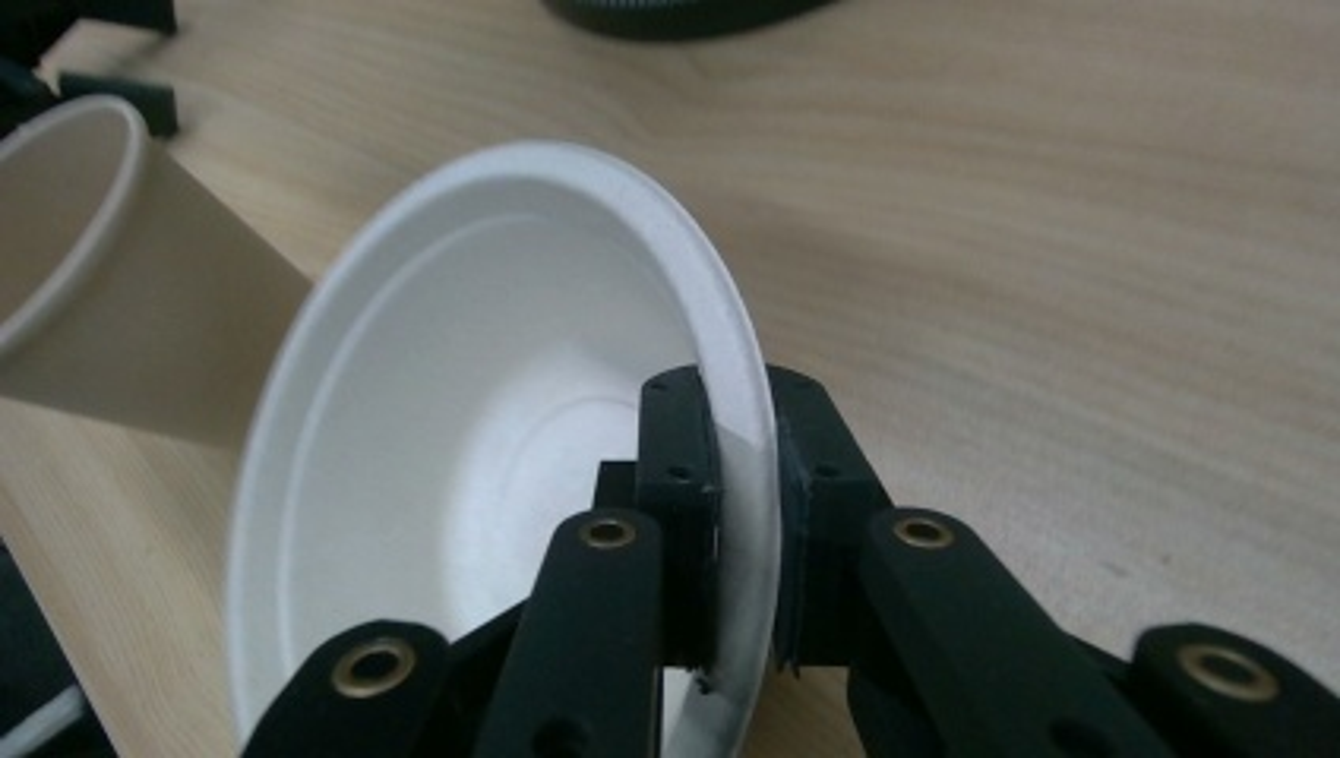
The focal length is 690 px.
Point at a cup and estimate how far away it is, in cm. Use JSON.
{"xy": [150, 298], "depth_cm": 14.8}
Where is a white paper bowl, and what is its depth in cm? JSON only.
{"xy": [529, 288], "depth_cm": 16.7}
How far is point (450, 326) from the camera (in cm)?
17.4
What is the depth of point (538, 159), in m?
0.132
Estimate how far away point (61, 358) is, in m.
0.141
